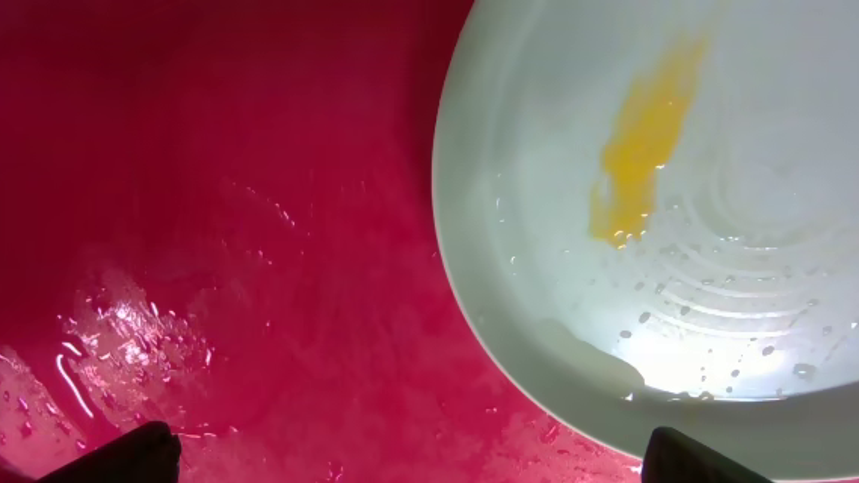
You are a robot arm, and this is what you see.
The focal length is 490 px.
The plate located at (729, 304) right of the gripper? Yep
What's the distance from my viewpoint to the plate located at (729, 304)? Tell me briefly. Close to 6.0 in.
